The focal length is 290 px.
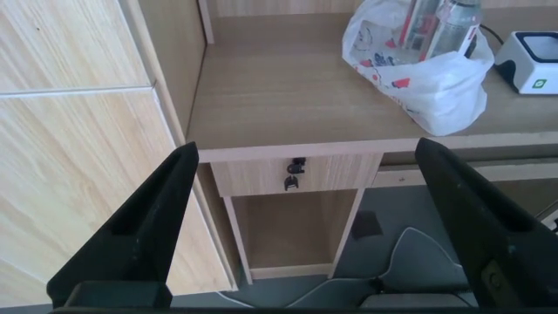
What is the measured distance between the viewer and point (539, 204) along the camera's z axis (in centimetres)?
74.1

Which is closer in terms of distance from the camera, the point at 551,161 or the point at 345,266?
the point at 551,161

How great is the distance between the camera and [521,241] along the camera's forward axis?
0.076 m

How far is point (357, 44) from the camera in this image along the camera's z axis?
55.6 cm

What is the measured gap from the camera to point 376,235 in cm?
107.3

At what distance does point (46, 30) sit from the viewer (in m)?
0.285

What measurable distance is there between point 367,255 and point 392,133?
2.336 ft

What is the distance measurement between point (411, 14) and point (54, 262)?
94.0 centimetres

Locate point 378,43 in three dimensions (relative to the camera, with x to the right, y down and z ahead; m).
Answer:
(0.206, -0.248, 0.576)

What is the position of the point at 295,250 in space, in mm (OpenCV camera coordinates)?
(56, 280, 931)

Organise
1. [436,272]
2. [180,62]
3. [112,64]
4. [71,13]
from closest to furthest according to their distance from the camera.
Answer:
[71,13], [112,64], [180,62], [436,272]

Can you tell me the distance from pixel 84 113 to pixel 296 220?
751 millimetres

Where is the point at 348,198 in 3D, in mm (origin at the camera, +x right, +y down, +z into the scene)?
(165, 79, 669)

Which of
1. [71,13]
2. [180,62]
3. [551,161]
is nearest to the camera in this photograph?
[71,13]

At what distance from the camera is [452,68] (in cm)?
39.7

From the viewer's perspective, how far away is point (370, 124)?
463 mm

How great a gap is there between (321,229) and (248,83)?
61.3 centimetres

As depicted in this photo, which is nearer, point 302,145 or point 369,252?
point 302,145

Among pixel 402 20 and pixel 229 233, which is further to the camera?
pixel 229 233

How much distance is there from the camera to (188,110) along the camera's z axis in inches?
18.24

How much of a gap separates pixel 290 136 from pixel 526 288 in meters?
0.383

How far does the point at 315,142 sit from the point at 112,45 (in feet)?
0.934

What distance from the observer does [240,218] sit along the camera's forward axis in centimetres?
70.0
